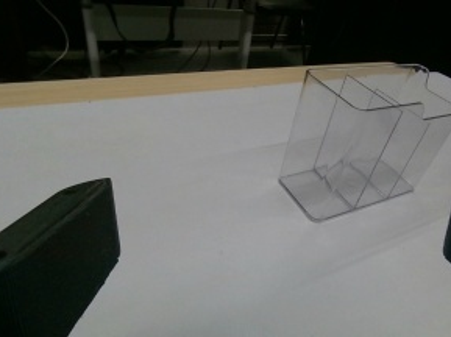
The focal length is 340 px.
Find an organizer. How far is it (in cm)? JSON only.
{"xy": [375, 122], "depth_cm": 21.9}
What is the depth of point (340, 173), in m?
0.24
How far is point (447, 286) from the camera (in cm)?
24.5
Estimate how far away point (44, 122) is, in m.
0.31
